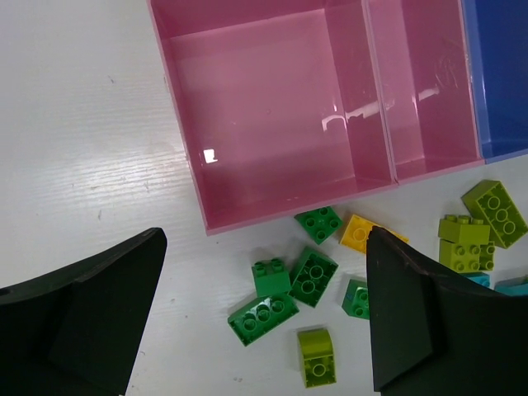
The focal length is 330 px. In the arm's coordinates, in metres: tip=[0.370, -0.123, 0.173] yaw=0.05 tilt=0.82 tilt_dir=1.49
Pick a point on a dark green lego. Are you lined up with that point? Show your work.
Dark green lego: pixel (322, 222)
Spot straight below the gripper: (237, 210)
Error right in the image ~ 0.079 m
Error up in the image ~ -0.013 m
Image right, in the arm's axes = (cos(yaw), sin(yaw)) = (cos(0.05), sin(0.05)) = (0.999, 0.050)
Image up, in the arm's axes = (-sin(yaw), cos(yaw)) = (-0.050, 0.999)
Move = error right * image right + error up * image up = 0.079 * (0.999, 0.050) + (-0.013) * (-0.050, 0.999) = (0.080, -0.009) m
New position = tip + move = (0.370, -0.123) + (0.080, -0.009) = (0.450, -0.132) m
Distance to move = sqrt(0.080**2 + (-0.009)**2) = 0.081 m
Lined up (within 0.02 m)? 0.081 >= 0.02, so no
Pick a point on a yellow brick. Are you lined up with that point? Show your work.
Yellow brick: pixel (355, 238)
Spot straight below the gripper: (237, 210)
Error right in the image ~ 0.110 m
Error up in the image ~ -0.029 m
Image right, in the arm's axes = (cos(yaw), sin(yaw)) = (cos(0.05), sin(0.05)) = (0.999, 0.050)
Image up, in the arm's axes = (-sin(yaw), cos(yaw)) = (-0.050, 0.999)
Move = error right * image right + error up * image up = 0.110 * (0.999, 0.050) + (-0.029) * (-0.050, 0.999) = (0.111, -0.023) m
New position = tip + move = (0.370, -0.123) + (0.111, -0.023) = (0.481, -0.146) m
Distance to move = sqrt(0.111**2 + (-0.023)**2) = 0.113 m
Lined up (within 0.02 m)? 0.113 >= 0.02, so no
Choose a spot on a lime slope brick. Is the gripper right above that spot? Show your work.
Lime slope brick: pixel (488, 202)
Spot straight below the gripper: (237, 210)
Error right in the image ~ 0.248 m
Error up in the image ~ 0.005 m
Image right, in the arm's axes = (cos(yaw), sin(yaw)) = (cos(0.05), sin(0.05)) = (0.999, 0.050)
Image up, in the arm's axes = (-sin(yaw), cos(yaw)) = (-0.050, 0.999)
Move = error right * image right + error up * image up = 0.248 * (0.999, 0.050) + 0.005 * (-0.050, 0.999) = (0.248, 0.017) m
New position = tip + move = (0.370, -0.123) + (0.248, 0.017) = (0.618, -0.106) m
Distance to move = sqrt(0.248**2 + 0.017**2) = 0.249 m
Lined up (within 0.02 m)? 0.249 >= 0.02, so no
